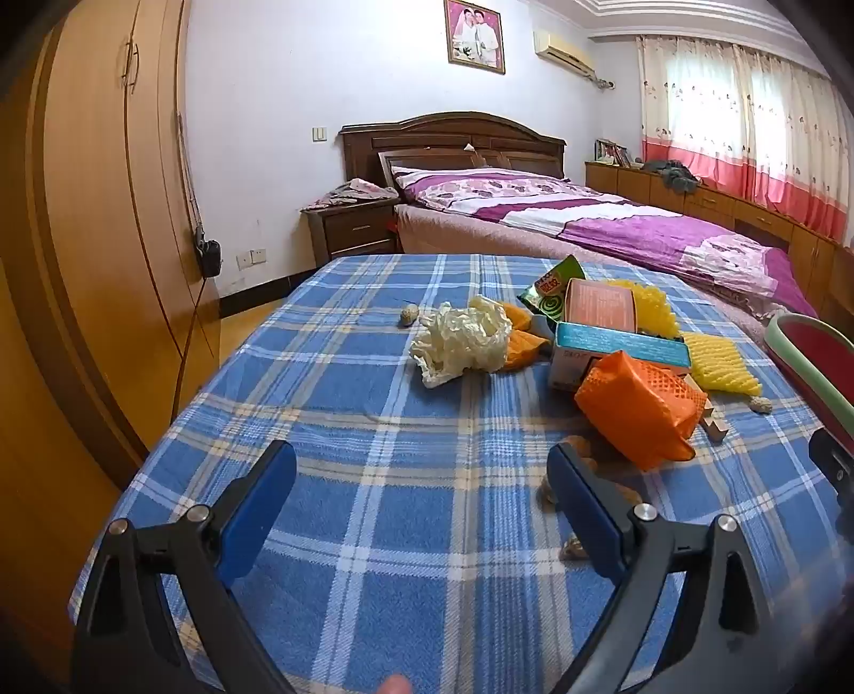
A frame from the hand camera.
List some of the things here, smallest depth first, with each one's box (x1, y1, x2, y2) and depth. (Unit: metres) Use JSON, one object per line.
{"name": "walnut shell", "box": [559, 535, 589, 561], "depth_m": 0.110}
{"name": "orange plastic bag", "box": [575, 351, 706, 470], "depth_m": 0.118}
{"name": "bed", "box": [112, 255, 852, 694], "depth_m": 0.130}
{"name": "walnut shell", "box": [539, 475, 557, 506], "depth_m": 0.142}
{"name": "walnut shell", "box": [561, 435, 592, 458], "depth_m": 0.159}
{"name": "yellow foam net", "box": [606, 280, 679, 339], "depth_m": 0.189}
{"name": "crumpled white paper", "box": [410, 295, 512, 388], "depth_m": 0.206}
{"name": "green snack wrapper", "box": [518, 255, 586, 331], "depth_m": 0.270}
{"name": "walnut shell", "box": [400, 304, 420, 327], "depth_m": 0.291}
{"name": "brown wooden nightstand", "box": [305, 199, 400, 267], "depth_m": 1.569}
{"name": "bed", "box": [342, 112, 816, 344], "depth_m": 1.756}

